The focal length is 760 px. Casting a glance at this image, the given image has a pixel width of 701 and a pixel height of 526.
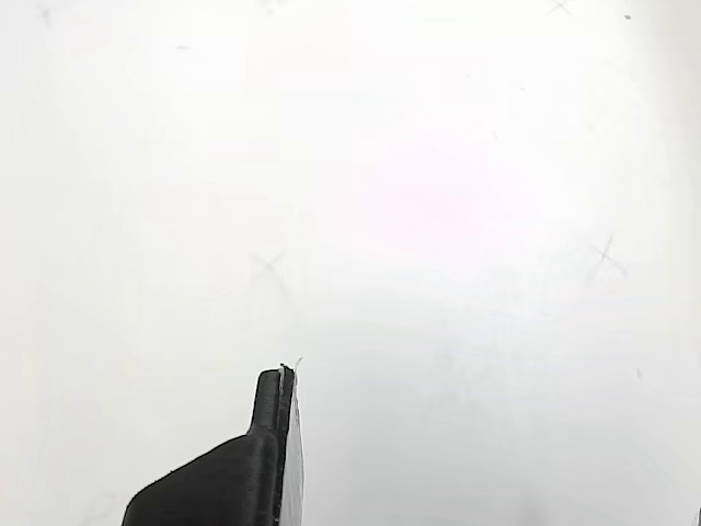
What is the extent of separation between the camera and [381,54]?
0.817 feet

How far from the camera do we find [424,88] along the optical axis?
0.803ft

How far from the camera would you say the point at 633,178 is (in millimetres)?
234

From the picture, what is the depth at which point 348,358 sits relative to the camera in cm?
21.7

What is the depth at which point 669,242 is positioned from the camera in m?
0.23

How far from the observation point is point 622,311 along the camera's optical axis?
220mm

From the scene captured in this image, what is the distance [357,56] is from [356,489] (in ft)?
0.46

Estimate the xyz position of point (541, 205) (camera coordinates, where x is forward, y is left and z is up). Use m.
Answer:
(0.231, -0.053, 0.019)

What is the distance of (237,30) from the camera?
9.97 inches

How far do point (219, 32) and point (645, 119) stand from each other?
0.15 metres

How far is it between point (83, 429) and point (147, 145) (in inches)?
3.76

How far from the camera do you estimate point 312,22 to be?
0.832 feet

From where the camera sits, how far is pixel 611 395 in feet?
0.70

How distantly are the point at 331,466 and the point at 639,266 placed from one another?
11.2cm

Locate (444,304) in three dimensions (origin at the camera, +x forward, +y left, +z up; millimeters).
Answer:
(222, -21, -11)

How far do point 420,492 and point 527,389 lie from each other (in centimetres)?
4.3

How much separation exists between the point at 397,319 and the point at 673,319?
0.09 m

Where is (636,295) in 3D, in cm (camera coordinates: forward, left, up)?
(22.2, -8.3, -0.9)
